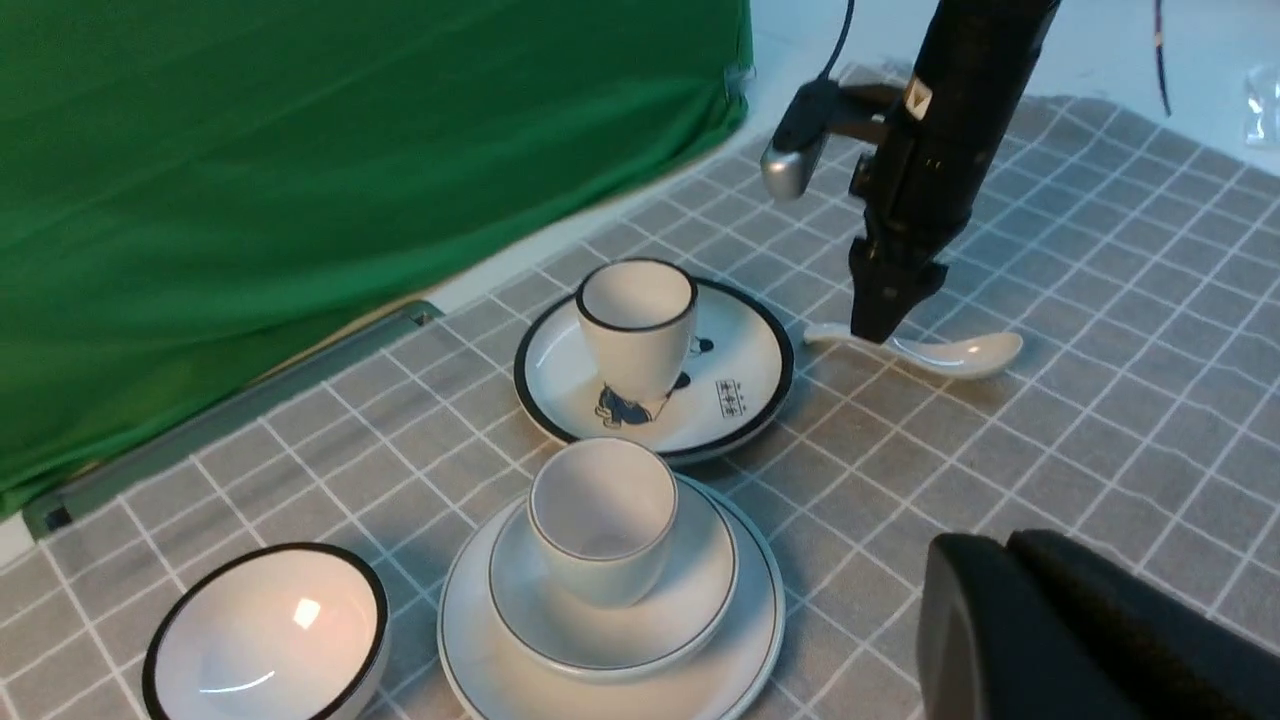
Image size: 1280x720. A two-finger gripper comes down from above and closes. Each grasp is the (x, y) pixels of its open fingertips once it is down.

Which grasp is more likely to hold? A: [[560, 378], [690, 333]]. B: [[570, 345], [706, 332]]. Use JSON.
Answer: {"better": "B", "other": "finger_hits_object"}

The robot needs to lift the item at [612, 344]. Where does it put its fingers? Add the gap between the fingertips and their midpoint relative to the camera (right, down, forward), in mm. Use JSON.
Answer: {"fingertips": [[568, 339], [707, 331]], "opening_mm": 90, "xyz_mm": [-3, -23, 584]}

